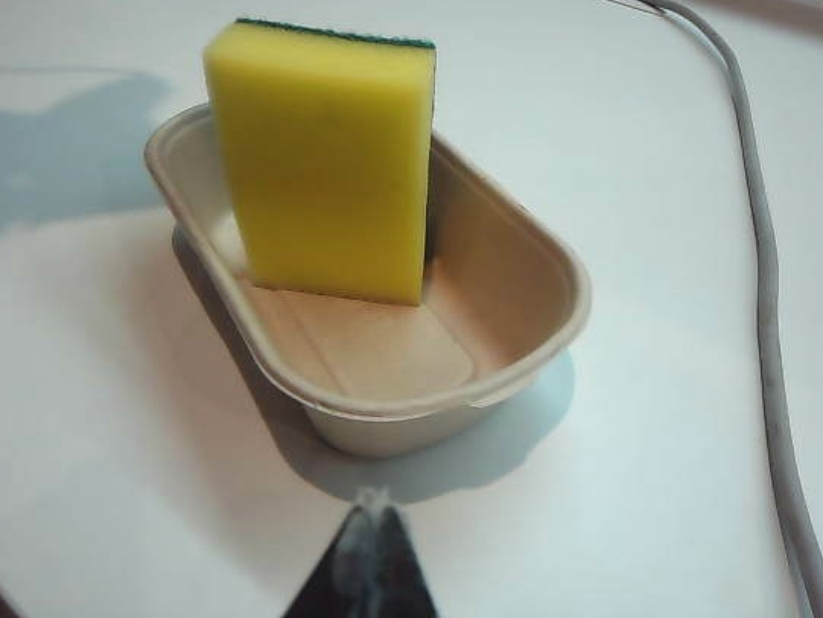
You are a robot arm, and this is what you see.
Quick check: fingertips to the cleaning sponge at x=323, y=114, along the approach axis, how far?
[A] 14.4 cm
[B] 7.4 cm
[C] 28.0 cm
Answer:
A
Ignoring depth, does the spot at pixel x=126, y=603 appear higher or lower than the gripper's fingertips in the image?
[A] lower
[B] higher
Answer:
A
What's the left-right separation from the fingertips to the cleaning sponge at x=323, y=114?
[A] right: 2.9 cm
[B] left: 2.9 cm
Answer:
B
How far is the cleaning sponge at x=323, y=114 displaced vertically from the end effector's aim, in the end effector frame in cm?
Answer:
up: 0.5 cm
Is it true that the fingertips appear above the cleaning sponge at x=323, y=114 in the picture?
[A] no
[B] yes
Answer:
A
